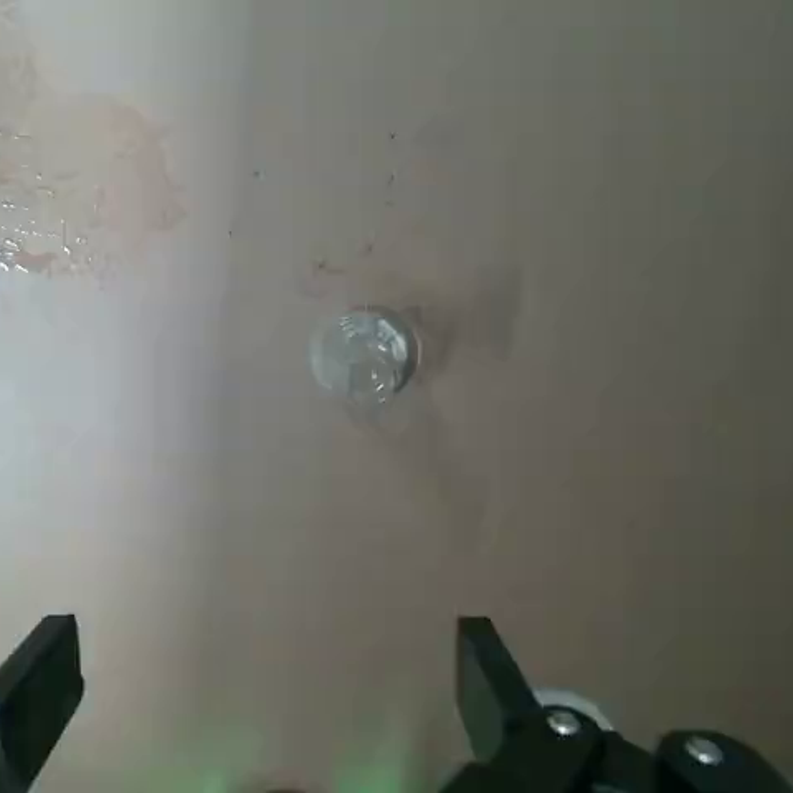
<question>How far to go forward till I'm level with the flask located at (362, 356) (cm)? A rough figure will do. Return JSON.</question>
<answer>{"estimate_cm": 44}</answer>
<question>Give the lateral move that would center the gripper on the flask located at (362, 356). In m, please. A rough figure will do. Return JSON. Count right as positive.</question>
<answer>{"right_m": 0.06}</answer>
